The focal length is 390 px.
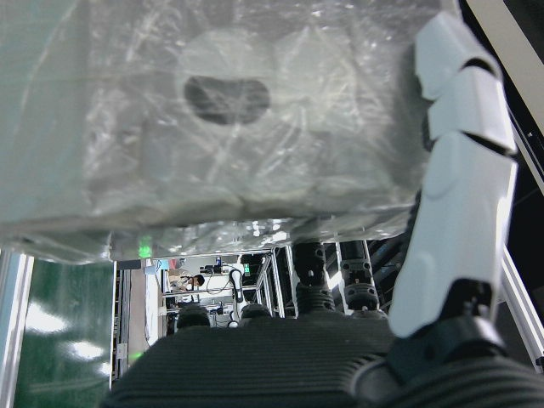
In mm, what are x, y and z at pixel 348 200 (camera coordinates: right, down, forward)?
(26, -2, 137)

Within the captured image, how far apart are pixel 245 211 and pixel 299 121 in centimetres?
3.7

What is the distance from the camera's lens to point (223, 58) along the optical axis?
0.167 metres

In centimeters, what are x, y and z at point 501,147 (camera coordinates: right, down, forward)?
(6.2, -1.6, 10.7)

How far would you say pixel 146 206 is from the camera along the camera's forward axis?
0.423 feet

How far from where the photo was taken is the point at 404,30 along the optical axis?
0.501 ft

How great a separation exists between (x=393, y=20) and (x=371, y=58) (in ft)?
0.058

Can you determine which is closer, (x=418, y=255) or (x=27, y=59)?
(x=418, y=255)

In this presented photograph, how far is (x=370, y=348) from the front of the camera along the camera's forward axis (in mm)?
96

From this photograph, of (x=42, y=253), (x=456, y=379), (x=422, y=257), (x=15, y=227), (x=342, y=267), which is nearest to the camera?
(x=456, y=379)

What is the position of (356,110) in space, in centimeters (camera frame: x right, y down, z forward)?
(3.0, -3.5, 14.3)

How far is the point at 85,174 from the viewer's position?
0.138 meters

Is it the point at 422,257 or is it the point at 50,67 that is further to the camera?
the point at 50,67

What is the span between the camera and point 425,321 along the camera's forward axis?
9.0cm

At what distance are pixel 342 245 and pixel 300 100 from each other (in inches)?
4.32

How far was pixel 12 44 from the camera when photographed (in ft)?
0.559

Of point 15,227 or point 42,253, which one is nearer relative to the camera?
point 15,227

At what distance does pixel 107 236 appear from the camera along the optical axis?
5.46 inches

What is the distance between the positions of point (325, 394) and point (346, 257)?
0.136 meters

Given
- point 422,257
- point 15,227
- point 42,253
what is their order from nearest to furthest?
point 422,257
point 15,227
point 42,253

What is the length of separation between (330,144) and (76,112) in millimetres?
104

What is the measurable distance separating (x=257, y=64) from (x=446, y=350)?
12.6 cm

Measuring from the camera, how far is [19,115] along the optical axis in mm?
152
